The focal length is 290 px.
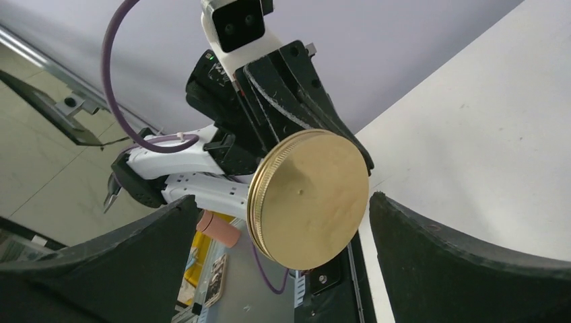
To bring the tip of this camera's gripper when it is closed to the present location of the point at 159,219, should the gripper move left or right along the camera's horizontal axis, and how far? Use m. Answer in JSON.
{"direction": "left", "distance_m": 0.045}

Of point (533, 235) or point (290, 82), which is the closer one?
point (290, 82)

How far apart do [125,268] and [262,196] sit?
7.4 cm

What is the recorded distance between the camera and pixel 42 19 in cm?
66.5

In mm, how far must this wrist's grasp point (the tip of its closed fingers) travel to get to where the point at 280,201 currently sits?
3

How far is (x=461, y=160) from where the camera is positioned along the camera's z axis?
436mm

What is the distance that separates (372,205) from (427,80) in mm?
592

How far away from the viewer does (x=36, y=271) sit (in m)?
0.054

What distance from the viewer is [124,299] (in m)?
0.082

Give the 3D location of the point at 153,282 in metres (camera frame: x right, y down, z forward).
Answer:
(-0.045, 0.040, 0.098)

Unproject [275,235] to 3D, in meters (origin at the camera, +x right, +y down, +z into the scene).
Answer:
(-0.005, 0.038, 0.155)

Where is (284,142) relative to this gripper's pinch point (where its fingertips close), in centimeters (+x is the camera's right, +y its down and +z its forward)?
(0.0, -3.0, 0.8)

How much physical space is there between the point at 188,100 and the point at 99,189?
2.604 meters

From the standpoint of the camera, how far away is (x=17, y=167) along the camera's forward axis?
88.81 inches

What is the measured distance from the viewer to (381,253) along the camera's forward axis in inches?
5.08

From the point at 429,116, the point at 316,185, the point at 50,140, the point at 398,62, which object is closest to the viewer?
the point at 316,185

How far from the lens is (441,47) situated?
25.56 inches

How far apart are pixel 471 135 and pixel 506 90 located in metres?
0.090

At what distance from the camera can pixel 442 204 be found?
1.364ft

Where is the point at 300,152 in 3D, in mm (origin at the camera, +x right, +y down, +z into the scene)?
(8, -6, 153)

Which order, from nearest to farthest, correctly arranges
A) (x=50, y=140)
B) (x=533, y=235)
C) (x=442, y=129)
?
1. (x=533, y=235)
2. (x=442, y=129)
3. (x=50, y=140)

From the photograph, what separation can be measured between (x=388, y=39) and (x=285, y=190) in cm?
61.7

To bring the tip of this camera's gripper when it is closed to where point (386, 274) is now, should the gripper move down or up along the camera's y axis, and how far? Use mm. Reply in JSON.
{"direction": "down", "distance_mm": 29}

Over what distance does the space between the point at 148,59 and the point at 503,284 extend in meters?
0.803

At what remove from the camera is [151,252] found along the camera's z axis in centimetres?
9.7

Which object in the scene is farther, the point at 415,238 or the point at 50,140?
the point at 50,140

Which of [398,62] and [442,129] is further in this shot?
[398,62]
